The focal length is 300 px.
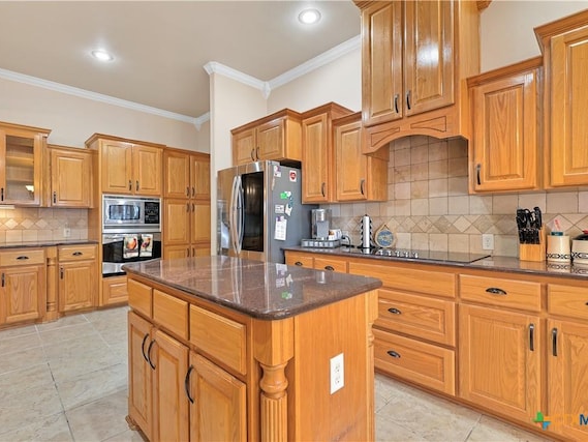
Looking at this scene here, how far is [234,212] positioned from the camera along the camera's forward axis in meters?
3.24

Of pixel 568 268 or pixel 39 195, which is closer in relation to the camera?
pixel 568 268

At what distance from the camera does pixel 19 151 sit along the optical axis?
3505 millimetres

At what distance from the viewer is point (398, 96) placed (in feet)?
7.60

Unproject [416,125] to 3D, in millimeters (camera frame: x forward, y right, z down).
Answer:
(2244, 904, -700)

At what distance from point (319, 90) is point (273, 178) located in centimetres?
131

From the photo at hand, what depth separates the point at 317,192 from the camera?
3.08 m

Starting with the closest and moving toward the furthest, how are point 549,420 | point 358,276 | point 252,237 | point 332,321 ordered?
point 332,321, point 358,276, point 549,420, point 252,237

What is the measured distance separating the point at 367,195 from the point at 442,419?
1.69 m

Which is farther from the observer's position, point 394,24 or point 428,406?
point 394,24

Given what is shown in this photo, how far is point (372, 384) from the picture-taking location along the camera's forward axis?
120 cm

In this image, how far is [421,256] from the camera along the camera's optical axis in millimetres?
2203

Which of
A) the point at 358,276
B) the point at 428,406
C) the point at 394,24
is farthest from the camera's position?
the point at 394,24

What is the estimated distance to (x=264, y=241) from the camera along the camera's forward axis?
298 cm

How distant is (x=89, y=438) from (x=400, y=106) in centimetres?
290

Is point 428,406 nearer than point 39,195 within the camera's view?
Yes

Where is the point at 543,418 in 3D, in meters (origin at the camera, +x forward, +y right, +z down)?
(1.61, 1.31, 1.04)

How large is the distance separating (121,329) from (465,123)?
3.77 meters

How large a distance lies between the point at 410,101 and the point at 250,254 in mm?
1989

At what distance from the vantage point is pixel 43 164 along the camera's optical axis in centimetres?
361

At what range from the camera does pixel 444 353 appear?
1937 millimetres

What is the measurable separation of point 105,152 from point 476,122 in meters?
4.17

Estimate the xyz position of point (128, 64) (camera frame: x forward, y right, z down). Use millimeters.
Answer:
(3531, -1941, -1830)
